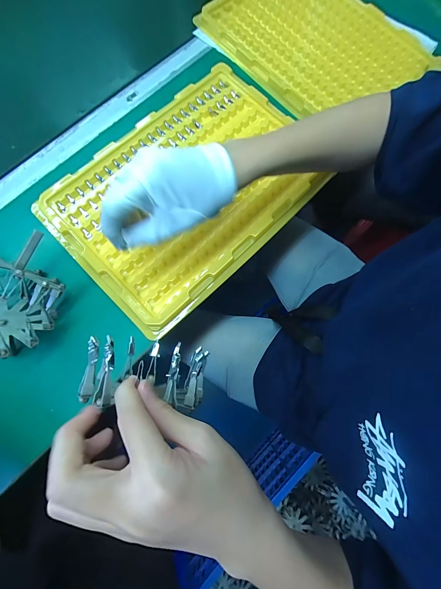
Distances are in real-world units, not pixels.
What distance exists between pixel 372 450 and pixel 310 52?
58.4 cm

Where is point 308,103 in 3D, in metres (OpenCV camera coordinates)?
(0.143, -0.308, 0.423)

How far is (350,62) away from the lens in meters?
0.442

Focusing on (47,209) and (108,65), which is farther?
(108,65)

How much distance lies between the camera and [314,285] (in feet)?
1.695

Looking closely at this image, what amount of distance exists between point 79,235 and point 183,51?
36.4 cm

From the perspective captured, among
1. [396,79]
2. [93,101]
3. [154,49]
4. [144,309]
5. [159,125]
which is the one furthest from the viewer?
[93,101]

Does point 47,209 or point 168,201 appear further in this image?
point 47,209

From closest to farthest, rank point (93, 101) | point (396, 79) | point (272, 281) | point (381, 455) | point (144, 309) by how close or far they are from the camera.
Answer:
point (381, 455) < point (144, 309) < point (396, 79) < point (272, 281) < point (93, 101)

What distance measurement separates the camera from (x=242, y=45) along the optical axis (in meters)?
0.438

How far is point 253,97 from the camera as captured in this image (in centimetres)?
40.4

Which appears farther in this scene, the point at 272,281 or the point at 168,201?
the point at 272,281

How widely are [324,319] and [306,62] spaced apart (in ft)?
1.400

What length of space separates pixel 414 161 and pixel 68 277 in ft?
1.401

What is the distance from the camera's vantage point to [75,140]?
39.7cm

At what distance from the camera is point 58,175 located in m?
0.396

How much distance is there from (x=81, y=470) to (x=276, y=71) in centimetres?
57.8

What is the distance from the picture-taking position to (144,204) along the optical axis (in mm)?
215

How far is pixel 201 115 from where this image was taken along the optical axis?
39.9cm

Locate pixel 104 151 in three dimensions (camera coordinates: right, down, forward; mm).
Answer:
(-162, -200, 366)

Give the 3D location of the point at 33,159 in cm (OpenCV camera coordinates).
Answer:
(-27.7, -19.9, 38.9)

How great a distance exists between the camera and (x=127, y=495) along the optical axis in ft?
0.457

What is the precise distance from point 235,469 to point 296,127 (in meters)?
0.307
